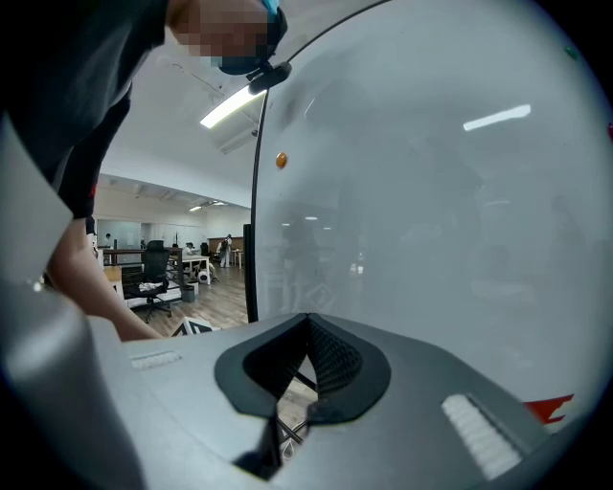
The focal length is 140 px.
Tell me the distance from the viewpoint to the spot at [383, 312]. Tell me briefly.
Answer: 0.147 m, roughly.
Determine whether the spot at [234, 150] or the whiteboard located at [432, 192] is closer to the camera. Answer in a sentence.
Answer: The whiteboard located at [432, 192] sits closer.
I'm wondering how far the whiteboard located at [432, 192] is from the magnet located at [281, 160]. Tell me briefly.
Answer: Looks like 0.280 m.
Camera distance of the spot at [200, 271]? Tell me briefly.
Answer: 3.350 m, roughly.
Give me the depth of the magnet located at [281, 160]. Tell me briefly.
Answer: About 0.285 m from the camera.
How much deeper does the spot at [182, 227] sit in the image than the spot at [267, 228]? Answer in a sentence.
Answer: It's 3.445 m farther away.
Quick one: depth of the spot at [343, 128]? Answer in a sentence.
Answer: The camera is 0.182 m from the spot at [343, 128].
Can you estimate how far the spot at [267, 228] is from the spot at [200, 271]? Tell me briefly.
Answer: About 4.217 m, straight-line.
